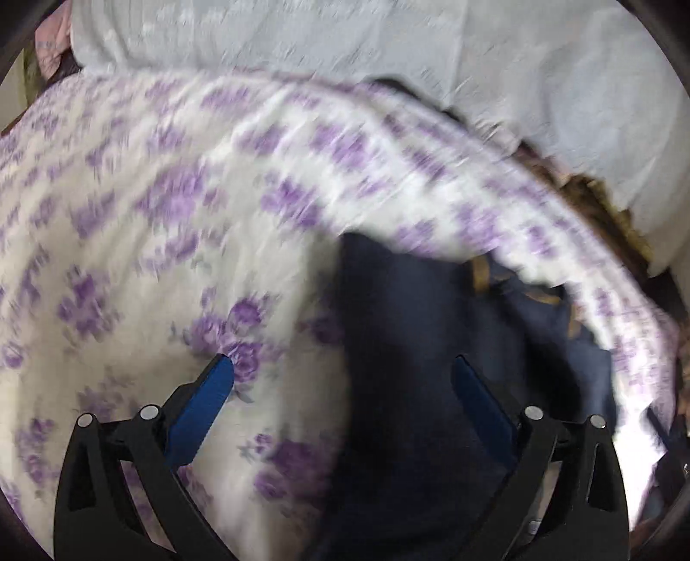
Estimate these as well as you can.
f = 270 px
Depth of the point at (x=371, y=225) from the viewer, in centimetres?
20.1 cm from the camera.

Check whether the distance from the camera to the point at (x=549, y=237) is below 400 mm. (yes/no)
Yes.

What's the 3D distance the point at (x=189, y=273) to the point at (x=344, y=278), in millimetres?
Close to 88 mm.

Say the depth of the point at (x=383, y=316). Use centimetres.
The camera is 14.7 cm from the point at (x=383, y=316).

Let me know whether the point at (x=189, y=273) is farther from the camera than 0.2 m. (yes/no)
No.

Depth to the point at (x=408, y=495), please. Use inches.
3.6 in or so.

